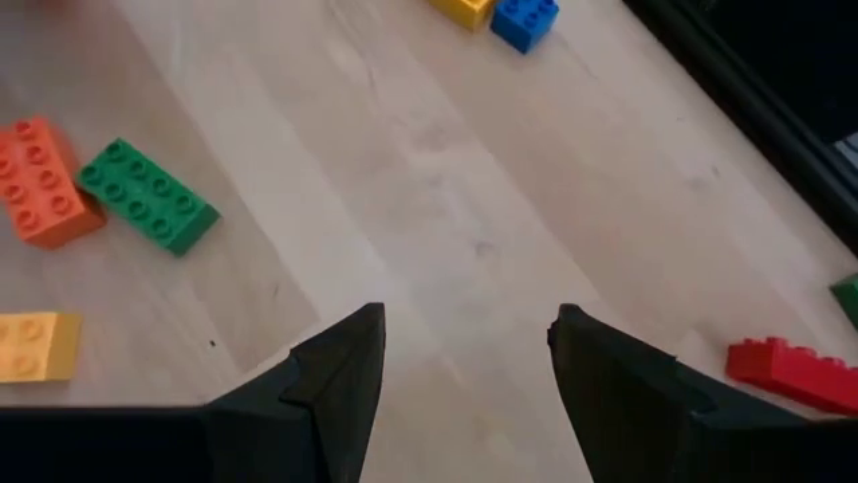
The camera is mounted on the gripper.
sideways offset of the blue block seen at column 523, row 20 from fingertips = Right: 50 mm.
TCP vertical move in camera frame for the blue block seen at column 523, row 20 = Up.
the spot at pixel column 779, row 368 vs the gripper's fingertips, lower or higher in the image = Lower.
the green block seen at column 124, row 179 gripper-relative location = Left: 172 mm, then up: 8 mm, then forward: 130 mm.
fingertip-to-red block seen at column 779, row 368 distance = 210 mm.
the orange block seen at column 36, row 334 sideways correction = Left: 196 mm.
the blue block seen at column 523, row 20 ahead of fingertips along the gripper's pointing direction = 217 mm.
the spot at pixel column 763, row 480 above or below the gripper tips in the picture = Below.
